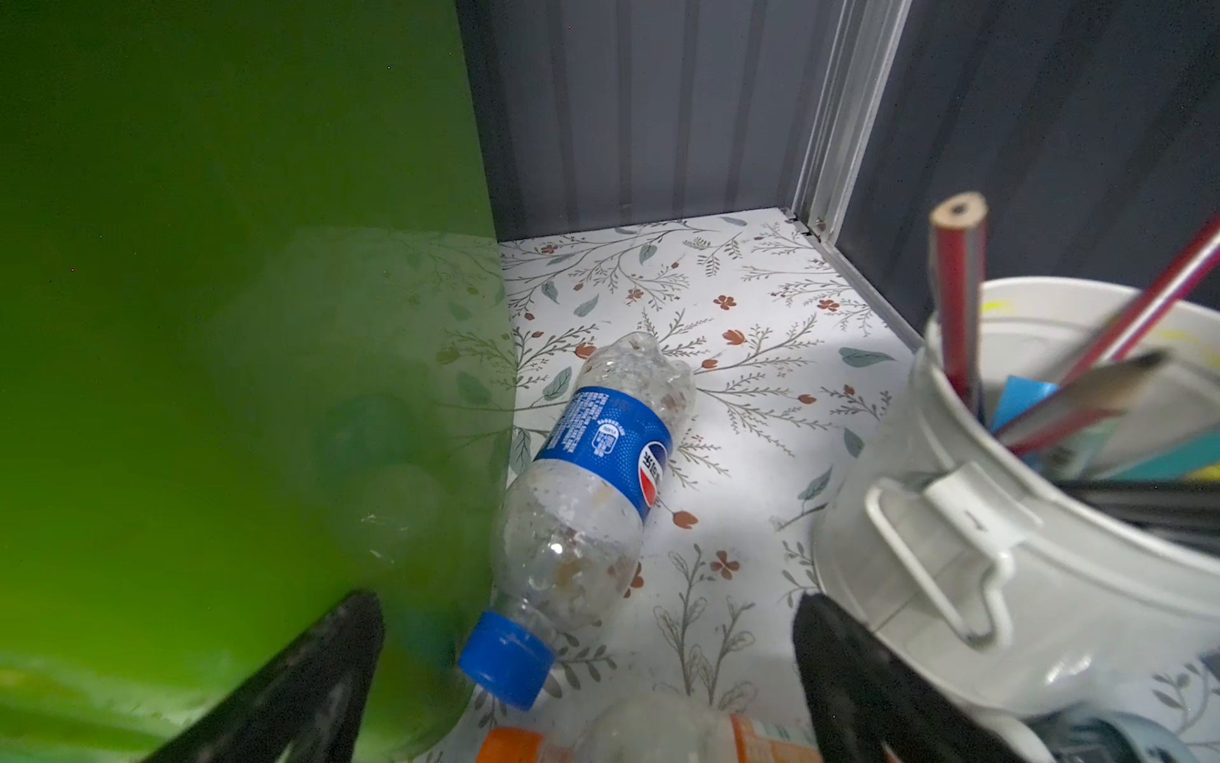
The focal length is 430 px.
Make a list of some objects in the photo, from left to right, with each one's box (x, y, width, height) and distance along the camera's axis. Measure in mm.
1. clear plastic pepsi bottle: [459, 333, 237, 377], 161 mm
2. white metal bucket: [815, 277, 405, 439], 106 mm
3. red pencil: [929, 192, 59, 224], 76 mm

